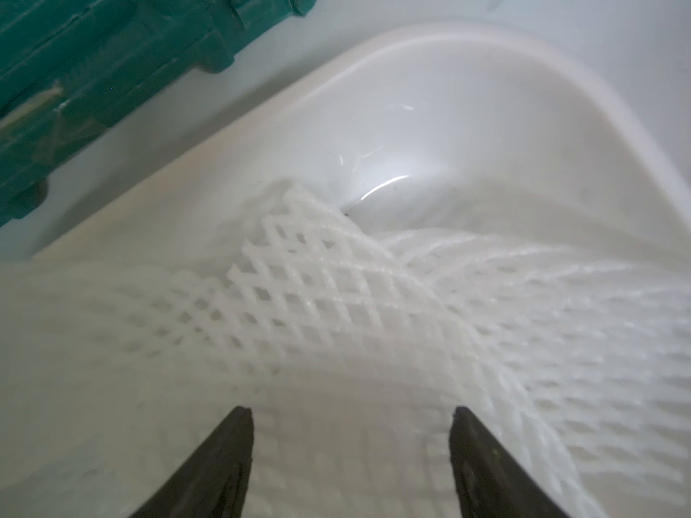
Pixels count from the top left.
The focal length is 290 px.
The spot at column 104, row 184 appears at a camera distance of 148 mm.
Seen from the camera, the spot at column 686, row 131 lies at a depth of 123 mm.
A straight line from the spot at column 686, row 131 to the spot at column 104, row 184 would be 273 mm long.
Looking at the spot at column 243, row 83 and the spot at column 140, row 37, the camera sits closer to the spot at column 140, row 37.
